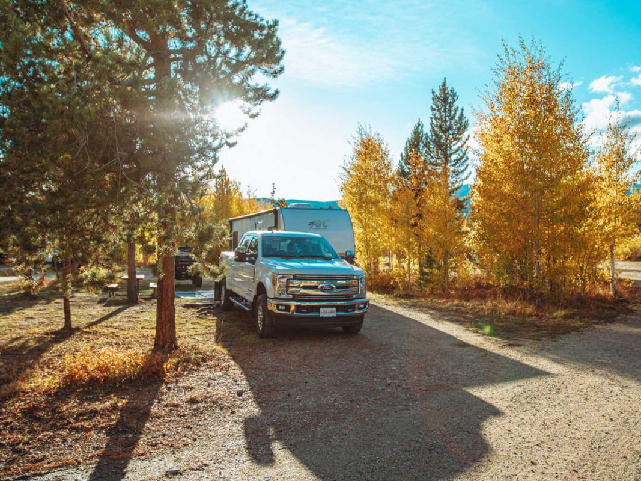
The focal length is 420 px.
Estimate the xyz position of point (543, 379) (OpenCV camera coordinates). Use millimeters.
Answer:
(3025, 1882, 5642)

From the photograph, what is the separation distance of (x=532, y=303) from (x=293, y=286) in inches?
298

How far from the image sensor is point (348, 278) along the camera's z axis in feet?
26.5

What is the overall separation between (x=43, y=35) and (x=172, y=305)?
13.6ft

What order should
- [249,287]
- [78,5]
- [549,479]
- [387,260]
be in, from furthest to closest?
[387,260] > [249,287] > [78,5] > [549,479]

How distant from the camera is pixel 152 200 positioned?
5652 millimetres

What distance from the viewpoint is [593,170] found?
1357cm

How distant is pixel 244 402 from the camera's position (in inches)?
194

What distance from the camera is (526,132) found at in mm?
11082

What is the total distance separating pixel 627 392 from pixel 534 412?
59.7 inches

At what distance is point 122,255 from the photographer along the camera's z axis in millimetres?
7379

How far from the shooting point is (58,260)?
611 centimetres

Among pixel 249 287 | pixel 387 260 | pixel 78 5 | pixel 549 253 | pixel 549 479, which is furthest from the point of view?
pixel 387 260

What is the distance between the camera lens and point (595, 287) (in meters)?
13.5

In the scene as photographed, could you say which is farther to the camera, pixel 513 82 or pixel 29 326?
pixel 513 82

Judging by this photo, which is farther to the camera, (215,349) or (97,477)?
(215,349)

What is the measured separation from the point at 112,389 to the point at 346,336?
450cm

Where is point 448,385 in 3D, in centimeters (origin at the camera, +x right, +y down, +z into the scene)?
(168, 189, 548)

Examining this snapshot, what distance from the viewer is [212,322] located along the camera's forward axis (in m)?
10.1

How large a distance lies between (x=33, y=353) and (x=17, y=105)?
456 centimetres

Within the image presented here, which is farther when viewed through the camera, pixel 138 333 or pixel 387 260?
pixel 387 260

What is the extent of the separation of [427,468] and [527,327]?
7.21 metres

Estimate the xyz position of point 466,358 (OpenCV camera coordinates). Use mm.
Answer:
(2382, 1925, 6821)
